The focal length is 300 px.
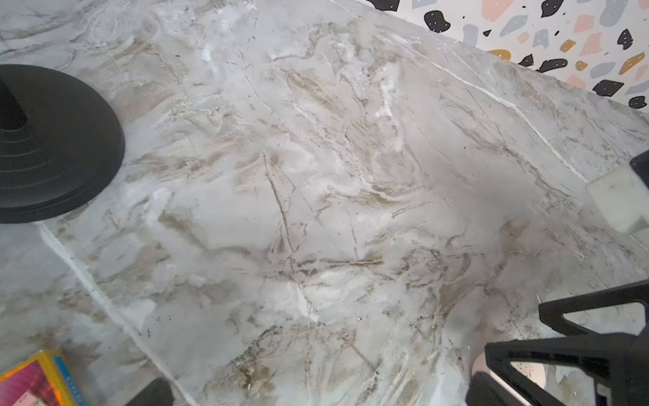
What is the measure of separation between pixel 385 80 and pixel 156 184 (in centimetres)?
29.2

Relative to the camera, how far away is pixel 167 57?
0.289 meters

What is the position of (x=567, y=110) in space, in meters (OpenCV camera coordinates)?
(0.411, -0.145, 0.528)

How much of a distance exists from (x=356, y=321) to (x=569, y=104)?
0.562m

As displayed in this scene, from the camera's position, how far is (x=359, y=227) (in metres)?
0.273

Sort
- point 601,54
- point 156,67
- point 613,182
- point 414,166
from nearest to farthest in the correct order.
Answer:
point 613,182 < point 156,67 < point 414,166 < point 601,54

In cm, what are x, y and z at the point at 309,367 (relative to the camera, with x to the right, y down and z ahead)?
(-1.1, 10.9, 20.4)

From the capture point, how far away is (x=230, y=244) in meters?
0.226

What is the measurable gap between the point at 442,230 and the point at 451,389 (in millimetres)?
135

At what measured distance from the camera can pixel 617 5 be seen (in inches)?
19.72

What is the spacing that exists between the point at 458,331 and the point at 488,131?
272 millimetres

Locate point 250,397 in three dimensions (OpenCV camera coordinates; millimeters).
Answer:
(-48, 117, 184)

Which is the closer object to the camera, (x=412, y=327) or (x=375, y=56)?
(x=412, y=327)

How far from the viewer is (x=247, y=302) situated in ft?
0.689

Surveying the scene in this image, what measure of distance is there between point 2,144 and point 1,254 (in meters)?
0.065

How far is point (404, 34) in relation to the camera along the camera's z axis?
0.459 meters

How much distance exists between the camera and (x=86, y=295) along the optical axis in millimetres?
180

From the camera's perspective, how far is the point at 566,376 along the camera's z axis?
0.273m

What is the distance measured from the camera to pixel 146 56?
0.925ft

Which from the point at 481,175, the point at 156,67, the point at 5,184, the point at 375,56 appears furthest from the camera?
the point at 375,56

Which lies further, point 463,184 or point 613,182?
point 463,184

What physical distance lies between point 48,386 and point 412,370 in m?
0.228

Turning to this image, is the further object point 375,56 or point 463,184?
point 375,56
